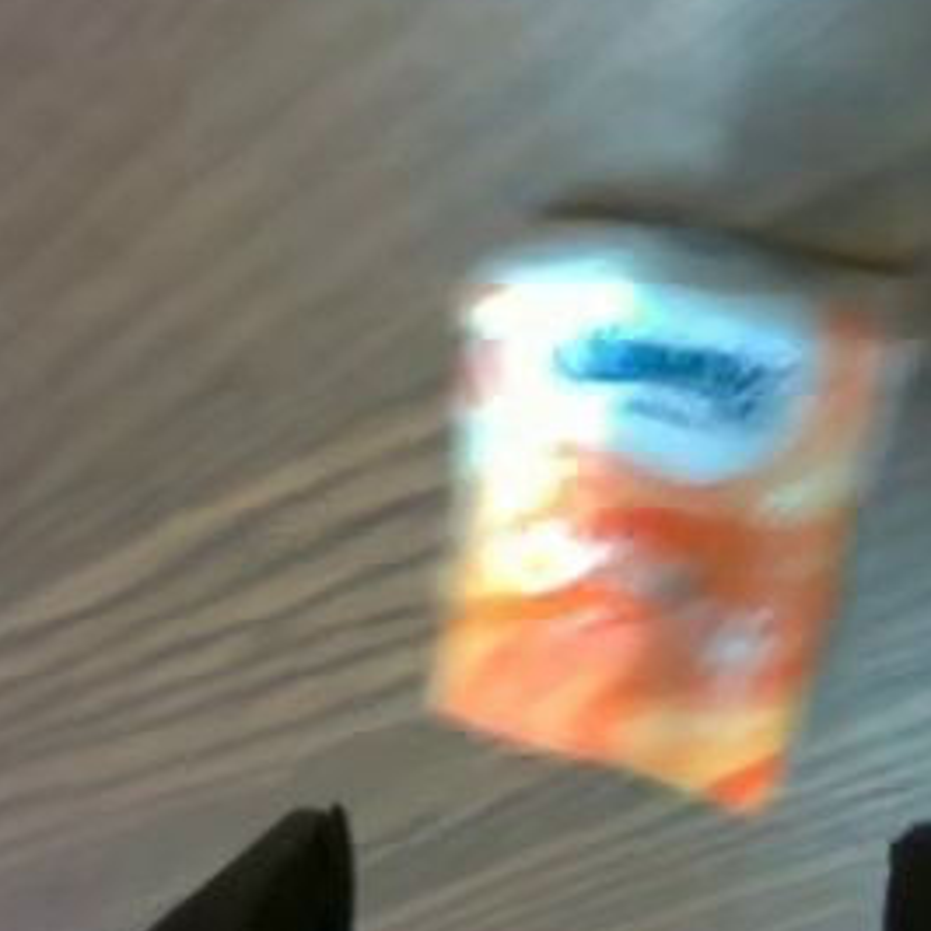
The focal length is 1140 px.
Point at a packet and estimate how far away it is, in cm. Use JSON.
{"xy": [659, 509], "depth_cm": 14.2}
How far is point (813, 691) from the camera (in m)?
0.183
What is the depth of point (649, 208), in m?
0.155
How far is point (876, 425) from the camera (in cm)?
16.1
